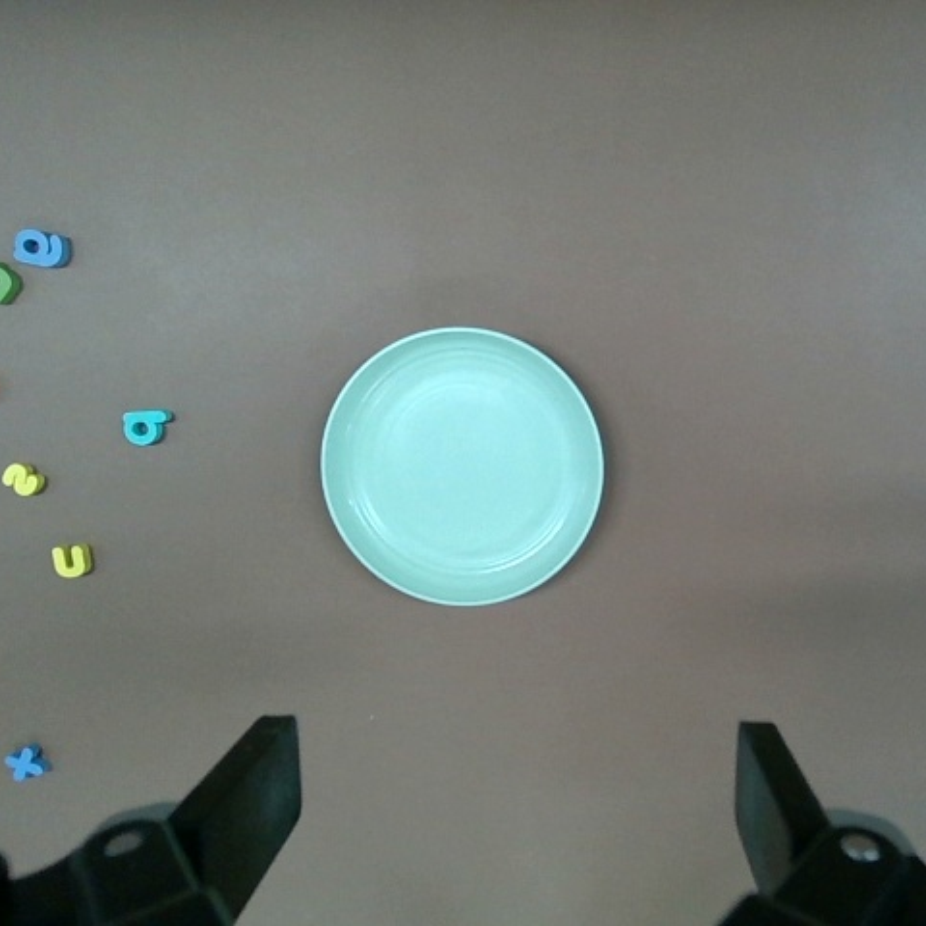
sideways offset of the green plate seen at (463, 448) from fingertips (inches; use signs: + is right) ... -2.6
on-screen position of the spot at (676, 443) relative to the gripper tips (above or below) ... above
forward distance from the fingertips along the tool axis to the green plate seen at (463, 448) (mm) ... 385
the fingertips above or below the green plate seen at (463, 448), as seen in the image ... below
